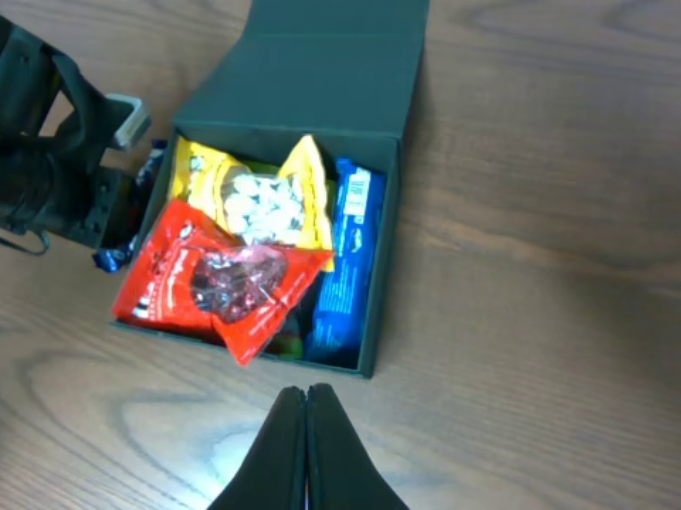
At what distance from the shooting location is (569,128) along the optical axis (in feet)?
1.408

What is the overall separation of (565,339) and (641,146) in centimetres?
18.3

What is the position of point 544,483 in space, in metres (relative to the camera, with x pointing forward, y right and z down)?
(0.349, 0.148, 0.167)

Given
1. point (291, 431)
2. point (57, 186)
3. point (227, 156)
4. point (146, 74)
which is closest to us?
point (291, 431)

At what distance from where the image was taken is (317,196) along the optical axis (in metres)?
0.374

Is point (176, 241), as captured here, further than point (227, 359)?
No

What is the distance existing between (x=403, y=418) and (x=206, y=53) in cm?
43.8

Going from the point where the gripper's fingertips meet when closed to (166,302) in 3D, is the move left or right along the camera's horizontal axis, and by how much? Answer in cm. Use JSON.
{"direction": "left", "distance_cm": 12.7}

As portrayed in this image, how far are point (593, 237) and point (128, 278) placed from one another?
380 mm

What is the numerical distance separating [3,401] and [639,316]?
22.37 inches

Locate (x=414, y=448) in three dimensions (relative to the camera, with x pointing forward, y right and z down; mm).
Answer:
(366, 57, 151)

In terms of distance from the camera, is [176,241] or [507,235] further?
[507,235]

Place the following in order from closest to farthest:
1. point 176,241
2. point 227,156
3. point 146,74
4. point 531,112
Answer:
point 176,241 < point 227,156 < point 531,112 < point 146,74

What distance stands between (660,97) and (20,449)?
66.3 cm

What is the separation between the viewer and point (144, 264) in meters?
0.359

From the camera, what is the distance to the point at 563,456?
13.87 inches

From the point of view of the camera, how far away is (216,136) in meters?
0.398

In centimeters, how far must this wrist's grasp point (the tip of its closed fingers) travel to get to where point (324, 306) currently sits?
26.9

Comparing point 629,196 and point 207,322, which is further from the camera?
point 629,196

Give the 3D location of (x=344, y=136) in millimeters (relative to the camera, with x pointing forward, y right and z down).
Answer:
(368, 2, -95)

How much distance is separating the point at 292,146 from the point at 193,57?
0.726 ft

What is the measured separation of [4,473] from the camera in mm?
398

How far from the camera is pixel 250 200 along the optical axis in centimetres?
38.3

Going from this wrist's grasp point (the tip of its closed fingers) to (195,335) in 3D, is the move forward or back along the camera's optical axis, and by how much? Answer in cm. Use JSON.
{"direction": "forward", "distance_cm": 26.7}

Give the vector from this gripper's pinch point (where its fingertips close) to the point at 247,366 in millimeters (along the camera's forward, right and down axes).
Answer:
(306, -73, 64)

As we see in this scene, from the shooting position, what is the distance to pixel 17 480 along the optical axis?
0.395m

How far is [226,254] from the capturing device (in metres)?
0.359
